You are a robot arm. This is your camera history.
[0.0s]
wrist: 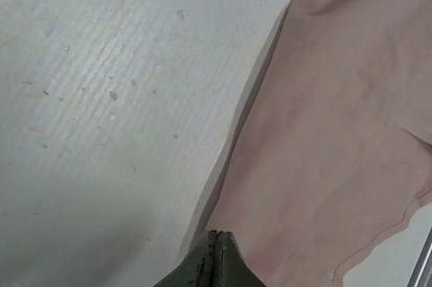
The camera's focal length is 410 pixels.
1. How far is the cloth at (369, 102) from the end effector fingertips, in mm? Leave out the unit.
141
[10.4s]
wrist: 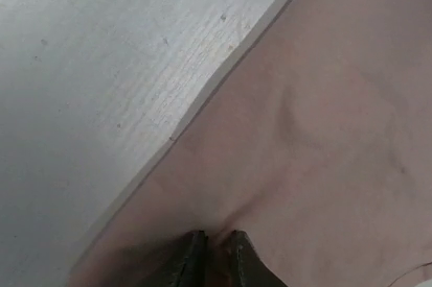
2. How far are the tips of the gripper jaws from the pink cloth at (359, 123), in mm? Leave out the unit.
74
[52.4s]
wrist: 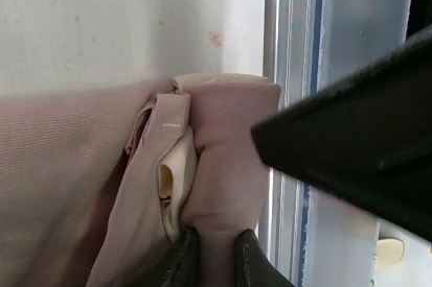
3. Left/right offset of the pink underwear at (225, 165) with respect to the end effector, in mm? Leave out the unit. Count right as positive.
3
